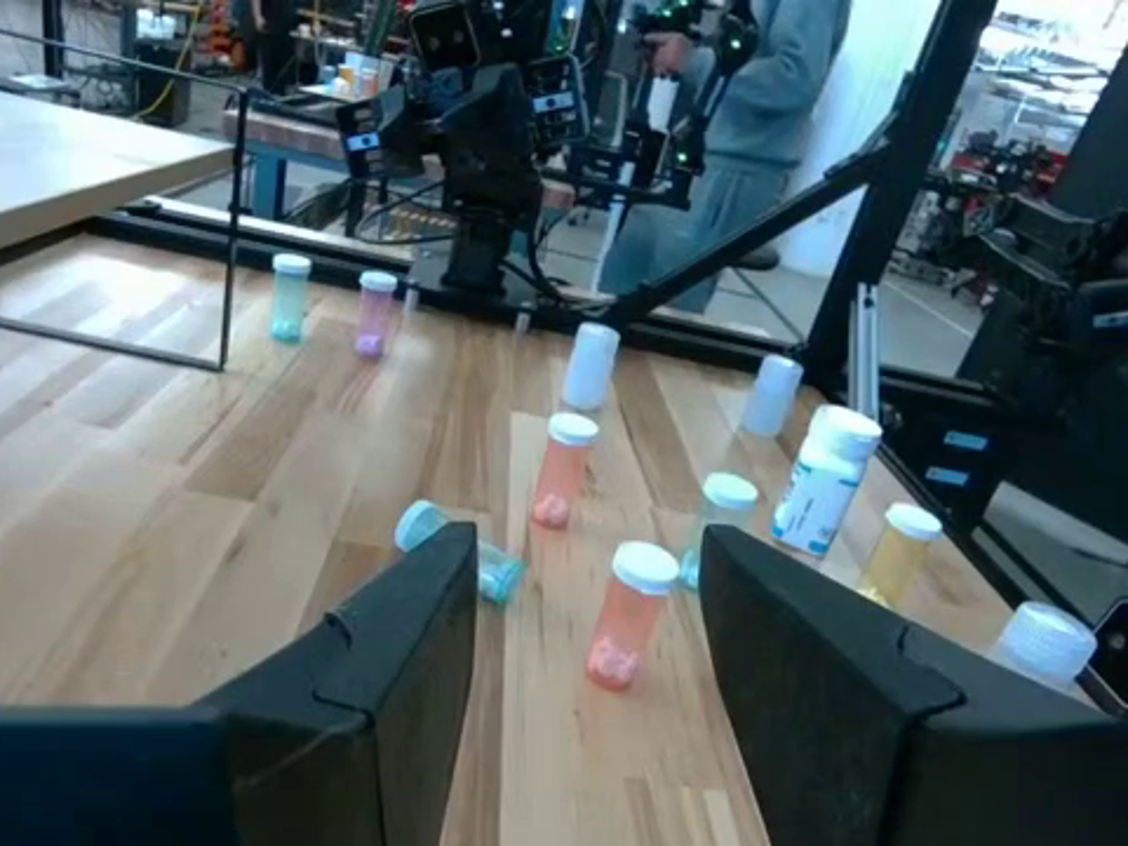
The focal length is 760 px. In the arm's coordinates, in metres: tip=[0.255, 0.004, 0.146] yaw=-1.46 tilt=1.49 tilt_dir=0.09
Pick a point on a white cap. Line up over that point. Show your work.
White cap: pixel (647, 567)
Where the gripper would land: below the image
Offset right in the image ≈ 0.059 m
Offset up in the image ≈ 0.163 m
Image right, in the arm's axes = (cos(yaw), sin(yaw)) = (cos(-1.46), sin(-1.46)) = (0.111, -0.994)
Image up, in the arm's axes = (-sin(yaw), cos(yaw)) = (0.994, 0.111)
Move = offset right * image right + offset up * image up = 0.059 * (0.111, -0.994) + 0.163 * (0.994, 0.111) = (0.169, -0.041) m
Goal = tip + move = (0.255, 0.004) + (0.169, -0.041) = (0.424, -0.037) m
Distance to move = sqrt(0.169^2 + (-0.041)^2) = 0.174 m
Lined up before the move (within 0.02 m)? 0.174 >= 0.02, so no
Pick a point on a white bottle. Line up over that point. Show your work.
White bottle: pixel (844, 435)
Where the gripper would land: below the image
Offset right in the image ≈ 0.196 m
Offset up in the image ≈ 0.312 m
Image right, in the arm's axes = (cos(yaw), sin(yaw)) = (cos(-1.46), sin(-1.46)) = (0.111, -0.994)
Image up, in the arm's axes = (-sin(yaw), cos(yaw)) = (0.994, 0.111)
Move = offset right * image right + offset up * image up = 0.196 * (0.111, -0.994) + 0.312 * (0.994, 0.111) = (0.332, -0.160) m
Goal = tip + move = (0.255, 0.004) + (0.332, -0.160) = (0.587, -0.156) m
Distance to move = sqrt(0.332^2 + (-0.160)^2) = 0.369 m
Lined up before the move (within 0.02 m)? 0.369 >= 0.02, so no
